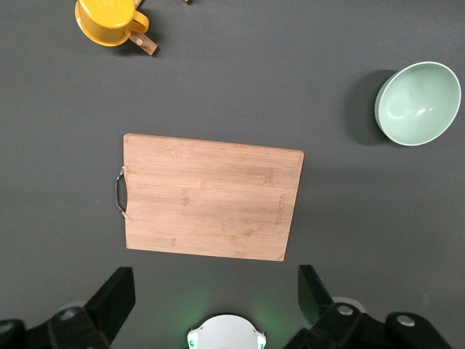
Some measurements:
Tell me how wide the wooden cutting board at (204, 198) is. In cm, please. 32.7 centimeters.
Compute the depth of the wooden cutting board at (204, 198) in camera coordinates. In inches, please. 21.6 inches.
